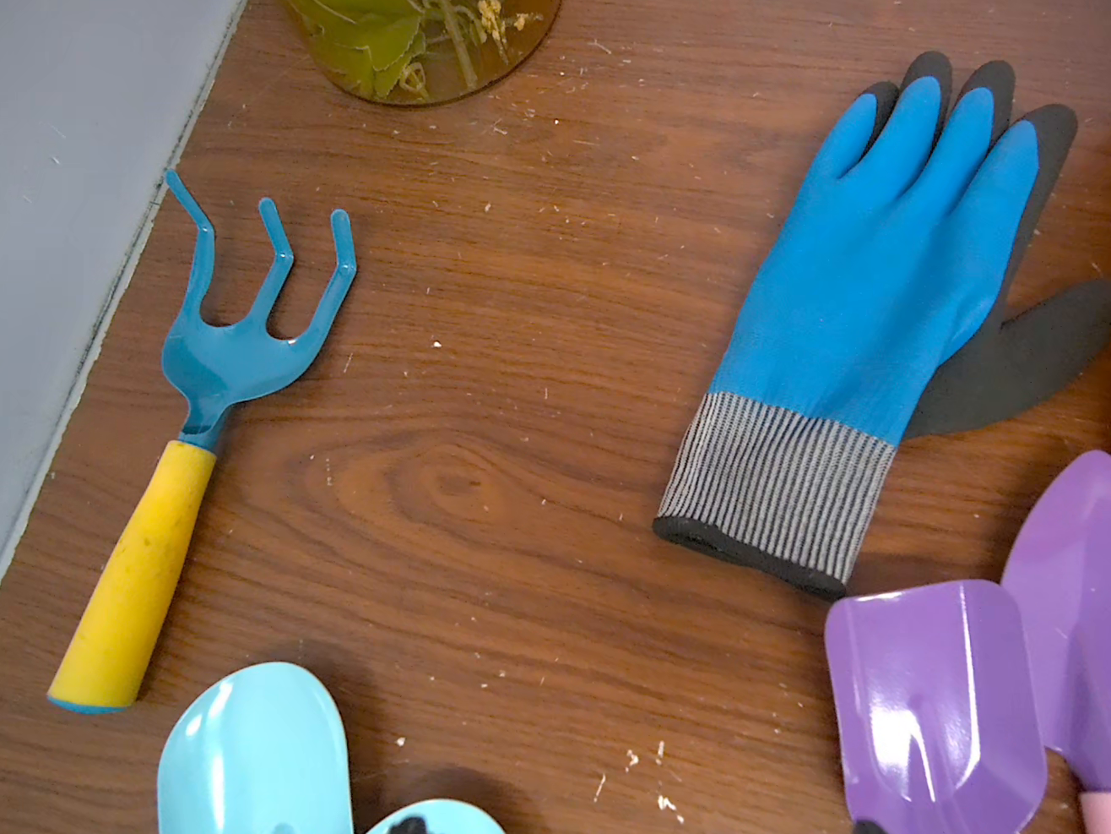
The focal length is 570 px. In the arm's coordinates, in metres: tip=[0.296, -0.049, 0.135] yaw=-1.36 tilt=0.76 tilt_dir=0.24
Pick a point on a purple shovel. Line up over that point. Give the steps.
Purple shovel: pixel (925, 648)
Where the gripper would land: (638, 744)
Offset right in the picture ≈ 0.100 m
Offset up in the picture ≈ 0.032 m
Picture right, in the arm's axes = (cos(yaw), sin(yaw)) = (cos(-1.36), sin(-1.36)) = (0.209, -0.978)
Picture up, in the arm's axes = (-sin(yaw), cos(yaw)) = (0.978, 0.209)
Move = offset right × picture right + offset up × picture up = 0.100 × (0.209, -0.978) + 0.032 × (0.978, 0.209) = (0.052, -0.091) m
New position = tip + move = (0.296, -0.049) + (0.052, -0.091) = (0.348, -0.140) m
Distance to move = √(0.052² + (-0.091)²) = 0.105 m
Lined up already (within 0.02 m)? 0.105 ≥ 0.02, so no
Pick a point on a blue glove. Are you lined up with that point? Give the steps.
Blue glove: pixel (880, 286)
Where the gripper would land: (638, 744)
Offset right in the picture ≈ 0.102 m
Offset up in the picture ≈ 0.169 m
Picture right, in the arm's axes = (cos(yaw), sin(yaw)) = (cos(-1.36), sin(-1.36)) = (0.209, -0.978)
Picture up, in the arm's axes = (-sin(yaw), cos(yaw)) = (0.978, 0.209)
Move = offset right × picture right + offset up × picture up = 0.102 × (0.209, -0.978) + 0.169 × (0.978, 0.209) = (0.187, -0.064) m
New position = tip + move = (0.296, -0.049) + (0.187, -0.064) = (0.483, -0.113) m
Distance to move = √(0.187² + (-0.064)²) = 0.198 m
Lined up (within 0.02 m)? 0.198 ≥ 0.02, so no
